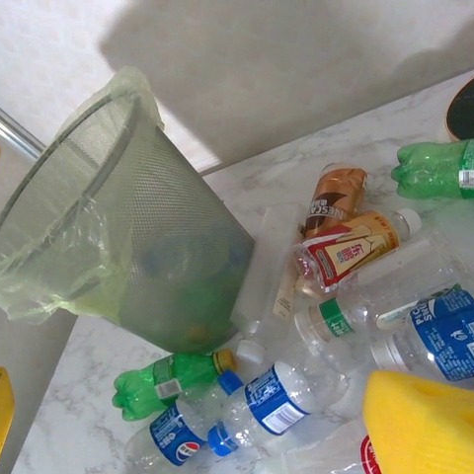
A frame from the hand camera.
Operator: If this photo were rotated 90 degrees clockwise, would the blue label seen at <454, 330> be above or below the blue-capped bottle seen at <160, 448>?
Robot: Below.
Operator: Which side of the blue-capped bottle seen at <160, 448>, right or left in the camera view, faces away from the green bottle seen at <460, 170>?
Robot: Left.
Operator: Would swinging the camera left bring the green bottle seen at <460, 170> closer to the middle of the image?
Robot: No.
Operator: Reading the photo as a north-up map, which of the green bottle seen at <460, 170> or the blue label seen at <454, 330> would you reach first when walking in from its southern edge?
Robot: The blue label.
